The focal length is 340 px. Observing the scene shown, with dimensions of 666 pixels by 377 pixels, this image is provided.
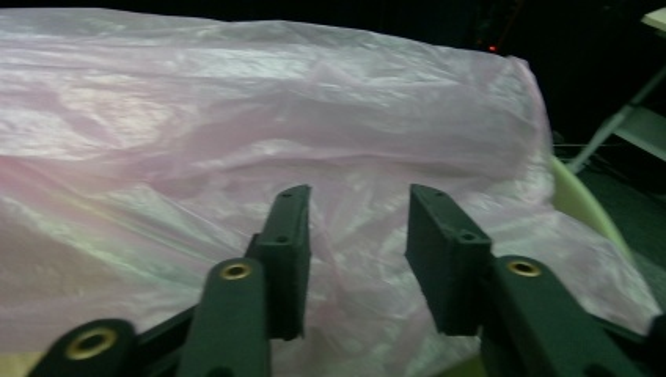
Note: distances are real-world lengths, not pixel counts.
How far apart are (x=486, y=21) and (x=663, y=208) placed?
1.208m

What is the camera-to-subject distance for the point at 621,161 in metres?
1.652

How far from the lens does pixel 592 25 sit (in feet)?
3.986

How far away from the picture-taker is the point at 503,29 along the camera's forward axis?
1.662 m

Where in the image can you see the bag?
(236, 118)

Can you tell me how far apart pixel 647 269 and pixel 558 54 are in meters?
0.902

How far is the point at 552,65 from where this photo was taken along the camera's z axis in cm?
137.8

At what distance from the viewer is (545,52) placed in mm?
1411

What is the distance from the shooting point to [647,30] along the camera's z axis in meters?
1.278

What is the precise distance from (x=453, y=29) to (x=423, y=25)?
0.126 metres

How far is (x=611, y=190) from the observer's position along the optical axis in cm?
161.2

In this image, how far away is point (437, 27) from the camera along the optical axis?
56.66 inches

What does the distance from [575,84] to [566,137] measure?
0.459m

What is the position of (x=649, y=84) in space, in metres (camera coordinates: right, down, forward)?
(1.256, -0.414, 1.346)

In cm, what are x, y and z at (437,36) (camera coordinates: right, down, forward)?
(45.4, -65.4, 146.7)
